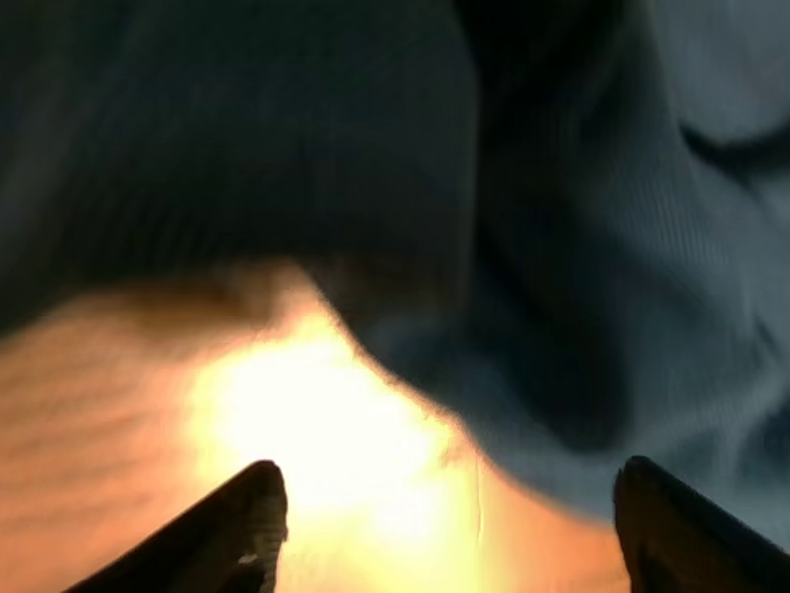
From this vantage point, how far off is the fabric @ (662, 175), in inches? ~5.1 in
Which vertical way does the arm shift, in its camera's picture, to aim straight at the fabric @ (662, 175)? Up
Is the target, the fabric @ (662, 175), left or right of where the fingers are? Right
